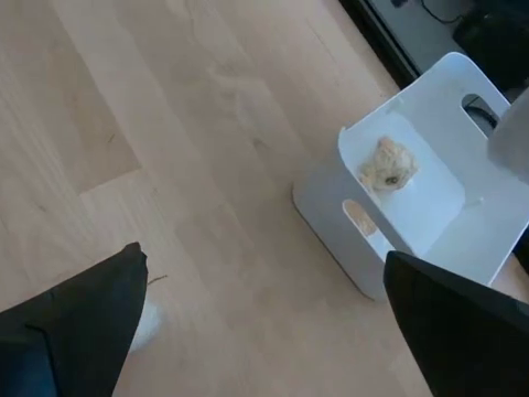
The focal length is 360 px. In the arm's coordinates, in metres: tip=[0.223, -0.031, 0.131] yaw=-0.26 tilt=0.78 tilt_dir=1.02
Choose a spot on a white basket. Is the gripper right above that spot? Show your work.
White basket: at (454, 220)
Going straight down, the gripper lands at: (193, 306)
Offset right in the picture ≈ 0.251 m
Offset up in the picture ≈ 0.087 m
Picture right, in the arm's axes = (cos(yaw), sin(yaw)) = (cos(-0.26), sin(-0.26)) = (0.966, -0.257)
Picture up, in the arm's axes = (-sin(yaw), cos(yaw)) = (0.257, 0.966)
Move = offset right × picture right + offset up × picture up = 0.251 × (0.966, -0.257) + 0.087 × (0.257, 0.966) = (0.265, 0.020) m
Goal = tip + move = (0.223, -0.031) + (0.265, 0.020) = (0.488, -0.011) m
Distance to move = √(0.265² + 0.020²) = 0.266 m
Lined up (within 0.02 m)? 0.266 ≥ 0.02, so no
